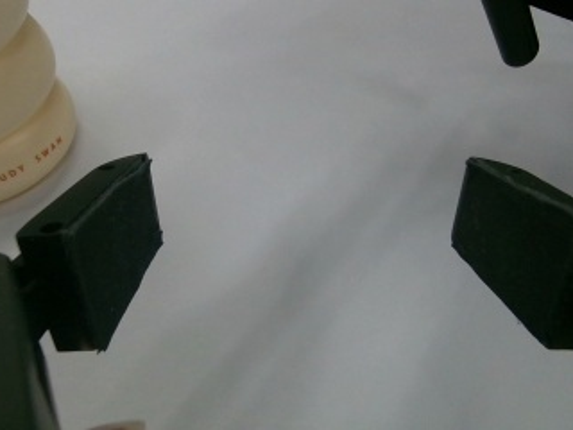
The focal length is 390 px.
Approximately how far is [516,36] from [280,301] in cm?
16.6

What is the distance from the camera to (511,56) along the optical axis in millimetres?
190

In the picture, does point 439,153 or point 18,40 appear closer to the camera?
point 18,40

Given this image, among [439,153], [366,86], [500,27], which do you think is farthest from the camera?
[366,86]

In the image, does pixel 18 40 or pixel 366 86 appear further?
pixel 366 86

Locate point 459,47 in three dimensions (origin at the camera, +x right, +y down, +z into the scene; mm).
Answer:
(153, -148, 342)

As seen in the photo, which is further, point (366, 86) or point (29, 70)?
point (366, 86)

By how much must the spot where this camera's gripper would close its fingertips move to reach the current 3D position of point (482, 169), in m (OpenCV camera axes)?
(0.043, -0.006, -0.015)

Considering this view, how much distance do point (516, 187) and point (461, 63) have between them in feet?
0.95

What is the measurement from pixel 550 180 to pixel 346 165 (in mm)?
138

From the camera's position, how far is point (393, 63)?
31.1 cm

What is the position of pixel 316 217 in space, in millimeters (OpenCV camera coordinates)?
(16, 1, 210)

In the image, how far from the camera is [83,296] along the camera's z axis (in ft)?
0.22

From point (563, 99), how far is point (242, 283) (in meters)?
0.30

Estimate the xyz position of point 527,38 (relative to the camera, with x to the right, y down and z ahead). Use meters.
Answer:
(0.114, -0.083, 0.183)

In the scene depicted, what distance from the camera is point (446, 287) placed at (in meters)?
0.19

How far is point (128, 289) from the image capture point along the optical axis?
3.28 inches

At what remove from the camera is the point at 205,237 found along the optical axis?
0.19 meters

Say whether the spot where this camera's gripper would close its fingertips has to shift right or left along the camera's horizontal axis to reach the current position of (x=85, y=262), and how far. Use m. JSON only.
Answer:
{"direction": "left", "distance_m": 0.040}

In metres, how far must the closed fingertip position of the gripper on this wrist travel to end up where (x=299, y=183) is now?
0.12

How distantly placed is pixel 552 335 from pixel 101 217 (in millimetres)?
91

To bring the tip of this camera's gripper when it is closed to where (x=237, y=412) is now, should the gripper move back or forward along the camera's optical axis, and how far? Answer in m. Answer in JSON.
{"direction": "forward", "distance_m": 0.041}

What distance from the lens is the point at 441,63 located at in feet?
1.05

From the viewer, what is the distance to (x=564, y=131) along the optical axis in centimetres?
28.7

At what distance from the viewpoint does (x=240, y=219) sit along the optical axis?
0.20 m

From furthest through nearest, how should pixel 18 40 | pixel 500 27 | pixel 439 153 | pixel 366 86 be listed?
1. pixel 366 86
2. pixel 439 153
3. pixel 500 27
4. pixel 18 40

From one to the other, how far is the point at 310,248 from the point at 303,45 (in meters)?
0.19
